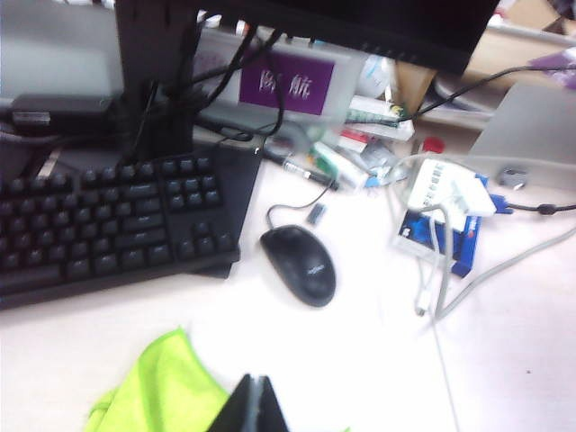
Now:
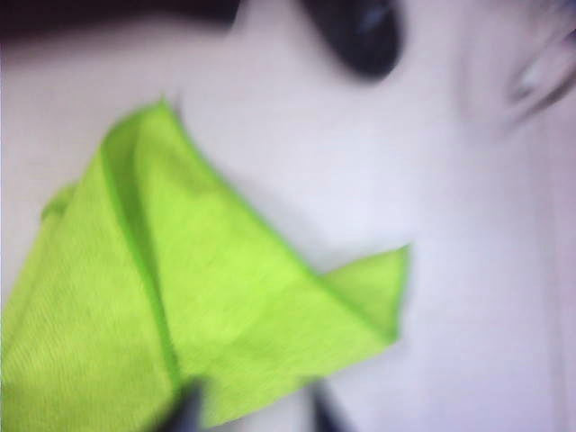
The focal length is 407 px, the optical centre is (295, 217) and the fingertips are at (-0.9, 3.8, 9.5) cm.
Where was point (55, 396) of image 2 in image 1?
out of view
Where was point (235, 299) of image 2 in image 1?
out of view
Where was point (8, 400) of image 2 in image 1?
out of view
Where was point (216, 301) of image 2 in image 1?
out of view
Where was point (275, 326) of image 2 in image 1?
out of view
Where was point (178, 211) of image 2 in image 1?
[184, 405]
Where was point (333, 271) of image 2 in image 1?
out of view
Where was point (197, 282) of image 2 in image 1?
out of view
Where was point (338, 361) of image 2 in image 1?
out of view
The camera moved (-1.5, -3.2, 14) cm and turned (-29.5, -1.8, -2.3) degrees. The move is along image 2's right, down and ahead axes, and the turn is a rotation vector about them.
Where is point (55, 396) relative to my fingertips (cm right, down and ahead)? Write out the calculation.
Match in image 1: out of view, so can't triangulate
Estimated depth: about 20.8 cm
Right of the camera = (x - centre x) * depth / focal length = (55 - 295) * 20.8 / 407 = -12.3 cm
Down from the camera = (y - centre y) * depth / focal length = (396 - 217) * 20.8 / 407 = 9.1 cm
Offset = (right, down, depth) - fingertips = (-12.3, 9.1, 20.8) - (-0.9, 3.8, 9.5) = (-11.4, 5.3, 11.3) cm
Between the fingers? no
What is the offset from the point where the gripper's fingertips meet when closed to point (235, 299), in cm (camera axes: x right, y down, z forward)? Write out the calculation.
Match in image 1: out of view, so can't triangulate
Estimated depth: about 22.9 cm
Right of the camera = (x - centre x) * depth / focal length = (235 - 295) * 22.9 / 407 = -3.4 cm
Down from the camera = (y - centre y) * depth / focal length = (299 - 217) * 22.9 / 407 = 4.6 cm
Offset = (right, down, depth) - fingertips = (-3.4, 4.6, 22.9) - (-0.9, 3.8, 9.5) = (-2.5, 0.8, 13.4) cm
Between the fingers? no
